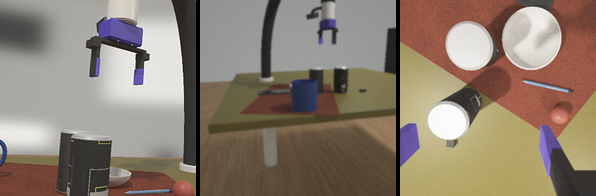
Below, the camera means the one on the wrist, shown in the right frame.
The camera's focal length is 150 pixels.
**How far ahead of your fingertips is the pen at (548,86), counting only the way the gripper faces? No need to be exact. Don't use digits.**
Twenty-two centimetres.

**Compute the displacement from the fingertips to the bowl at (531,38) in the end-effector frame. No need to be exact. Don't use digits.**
Right by seven centimetres, then up by ten centimetres, then forward by twenty-two centimetres.

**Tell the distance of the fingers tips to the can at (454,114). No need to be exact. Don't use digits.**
Twelve centimetres.

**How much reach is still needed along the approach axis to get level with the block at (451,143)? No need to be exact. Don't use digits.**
Twenty-one centimetres.

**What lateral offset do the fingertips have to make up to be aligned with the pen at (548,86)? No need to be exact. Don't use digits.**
Right by eleven centimetres.

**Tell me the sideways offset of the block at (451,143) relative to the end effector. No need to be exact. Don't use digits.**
Left by twelve centimetres.

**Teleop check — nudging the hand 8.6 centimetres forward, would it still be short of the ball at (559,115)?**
Yes.

